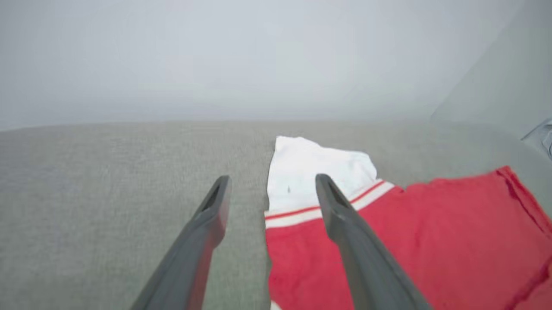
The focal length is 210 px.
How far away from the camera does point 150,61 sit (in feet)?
1.22

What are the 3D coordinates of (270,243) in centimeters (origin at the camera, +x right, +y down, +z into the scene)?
(-0.4, 8.9, 19.8)

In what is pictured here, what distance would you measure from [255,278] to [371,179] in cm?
18.0

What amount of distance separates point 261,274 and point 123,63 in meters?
0.40

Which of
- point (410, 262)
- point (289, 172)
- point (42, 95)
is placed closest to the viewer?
point (410, 262)

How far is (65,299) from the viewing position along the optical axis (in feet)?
0.50

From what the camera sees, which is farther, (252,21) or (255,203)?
(252,21)

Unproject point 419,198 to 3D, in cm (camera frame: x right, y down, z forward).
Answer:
(18.2, 6.4, 26.4)

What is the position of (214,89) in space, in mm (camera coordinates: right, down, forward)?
(-125, -121, 436)

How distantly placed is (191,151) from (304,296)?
0.21 m

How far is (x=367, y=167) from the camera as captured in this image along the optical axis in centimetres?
28.3

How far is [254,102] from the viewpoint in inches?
18.99

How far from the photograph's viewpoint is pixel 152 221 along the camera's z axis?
20.3 centimetres

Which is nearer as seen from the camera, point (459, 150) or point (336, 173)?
point (336, 173)

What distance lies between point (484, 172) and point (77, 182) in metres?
0.57

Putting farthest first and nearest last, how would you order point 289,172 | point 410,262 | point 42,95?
point 42,95
point 289,172
point 410,262

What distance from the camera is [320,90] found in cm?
50.4

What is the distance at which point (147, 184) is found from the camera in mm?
232

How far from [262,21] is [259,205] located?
1.029 ft

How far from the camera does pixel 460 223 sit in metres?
0.25

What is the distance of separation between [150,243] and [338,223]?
18.5 cm

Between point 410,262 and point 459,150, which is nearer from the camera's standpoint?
point 410,262

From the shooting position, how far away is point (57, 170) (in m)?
0.23
